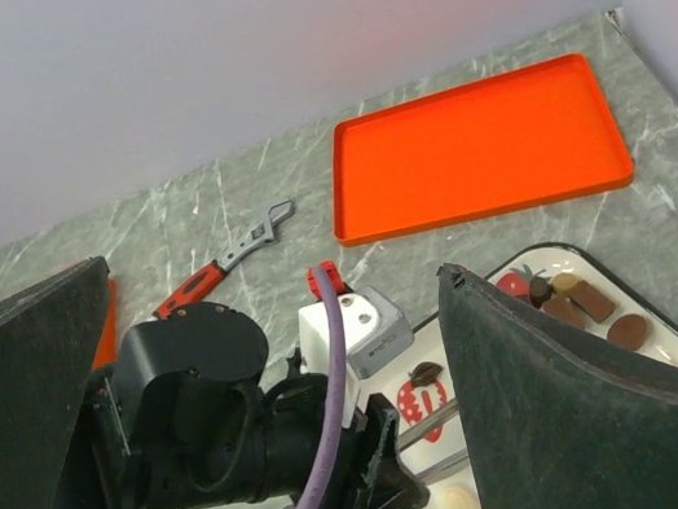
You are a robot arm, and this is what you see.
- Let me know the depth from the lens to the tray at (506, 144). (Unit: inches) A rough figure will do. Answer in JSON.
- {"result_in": 26}
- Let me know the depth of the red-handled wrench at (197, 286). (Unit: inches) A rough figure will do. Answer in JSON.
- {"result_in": 28}
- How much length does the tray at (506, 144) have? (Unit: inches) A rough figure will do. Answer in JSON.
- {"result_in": 13}
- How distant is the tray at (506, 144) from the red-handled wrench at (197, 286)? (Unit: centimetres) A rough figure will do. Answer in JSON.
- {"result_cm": 41}
